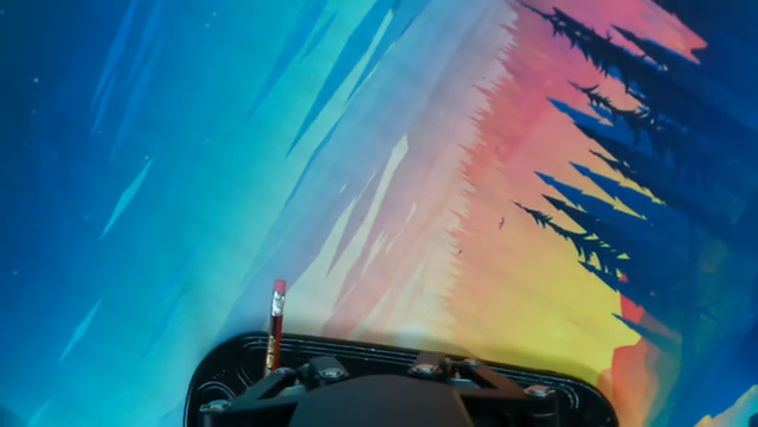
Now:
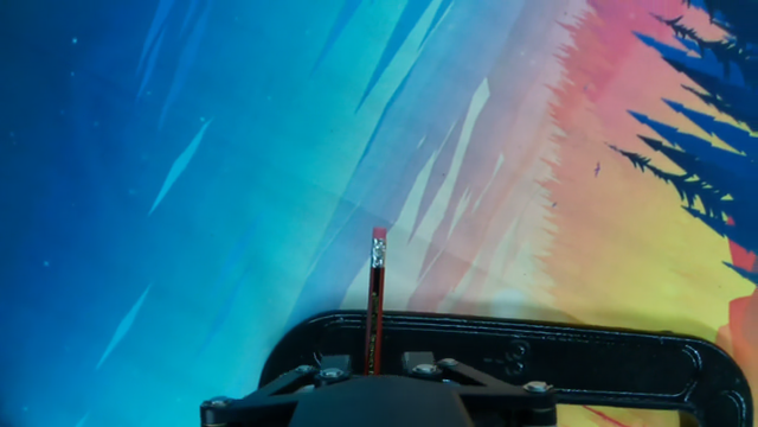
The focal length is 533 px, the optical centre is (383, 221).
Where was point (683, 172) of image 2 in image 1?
[583, 231]
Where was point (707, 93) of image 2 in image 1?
[615, 159]
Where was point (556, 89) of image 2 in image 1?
[469, 149]
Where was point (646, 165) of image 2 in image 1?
[547, 222]
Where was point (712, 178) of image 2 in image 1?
[610, 238]
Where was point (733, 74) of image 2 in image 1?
[643, 142]
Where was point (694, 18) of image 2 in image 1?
[610, 87]
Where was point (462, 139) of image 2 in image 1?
[380, 188]
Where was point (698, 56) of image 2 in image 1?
[610, 123]
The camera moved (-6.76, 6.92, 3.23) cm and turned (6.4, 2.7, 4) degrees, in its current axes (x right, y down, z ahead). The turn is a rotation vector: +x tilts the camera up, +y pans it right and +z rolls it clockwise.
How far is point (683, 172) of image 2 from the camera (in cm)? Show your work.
Same point in image 1: (583, 231)
Lens distortion: small
Without the rotation = (583, 231) rotated by (-6.4, -2.7, -4) degrees = (558, 277)
Parallax in x = 558 - 683 = -125 px
Pixels from centre = 558 - 383 = 175 px
Depth = (focal length × move right - pixels from centre × move ahead) / parallax = (533 × (-6.76) - 175 × 3.23) / (-125) = (-3603.08 - 565.25) / (-125) = -4168.33 / (-125) = 33.3 cm
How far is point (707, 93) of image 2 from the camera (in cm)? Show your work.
Same point in image 1: (615, 159)
Lens distortion: small
Without the rotation = (615, 159) rotated by (-6.4, -2.7, -4) degrees = (581, 205)
Parallax in x = 581 - 707 = -126 px
Pixels from centre = 581 - 383 = 198 px
Depth = (focal length × move right - pixels from centre × move ahead) / parallax = (533 × (-6.76) - 198 × 3.23) / (-126) = (-3603.08 - 639.54) / (-126) = -4242.62 / (-126) = 33.7 cm
